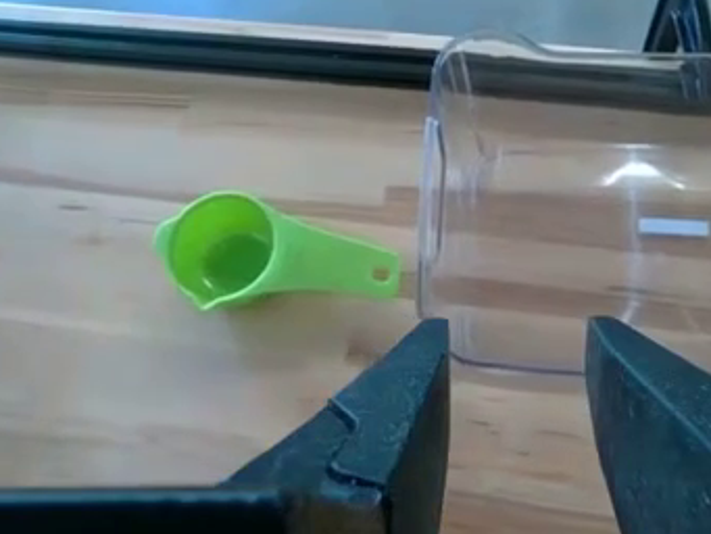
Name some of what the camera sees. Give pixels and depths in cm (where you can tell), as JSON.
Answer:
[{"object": "clear basket", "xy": [697, 353]}, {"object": "green cup", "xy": [226, 249], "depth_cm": 42.6}]

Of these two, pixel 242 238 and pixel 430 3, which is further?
pixel 430 3

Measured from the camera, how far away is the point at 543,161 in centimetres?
40.8

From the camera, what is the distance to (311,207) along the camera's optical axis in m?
0.432

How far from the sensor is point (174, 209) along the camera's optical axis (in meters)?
0.452

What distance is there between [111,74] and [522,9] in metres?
1.142

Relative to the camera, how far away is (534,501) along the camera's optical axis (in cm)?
35.2

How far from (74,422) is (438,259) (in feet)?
0.753

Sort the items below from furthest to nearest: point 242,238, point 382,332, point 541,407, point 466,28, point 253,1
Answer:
point 253,1, point 466,28, point 242,238, point 382,332, point 541,407

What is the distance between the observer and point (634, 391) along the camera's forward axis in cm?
8.0

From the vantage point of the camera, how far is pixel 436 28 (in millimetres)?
1447

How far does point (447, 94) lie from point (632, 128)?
147 millimetres

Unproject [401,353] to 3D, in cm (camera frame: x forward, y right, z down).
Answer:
(9.0, 0.6, 1.1)

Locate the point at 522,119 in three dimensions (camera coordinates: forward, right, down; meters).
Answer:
(0.419, 0.107, -0.094)

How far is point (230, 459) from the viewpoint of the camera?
0.395 m

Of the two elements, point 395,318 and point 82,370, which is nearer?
point 395,318

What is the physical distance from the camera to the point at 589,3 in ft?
4.540

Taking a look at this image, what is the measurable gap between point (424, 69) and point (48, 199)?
259mm
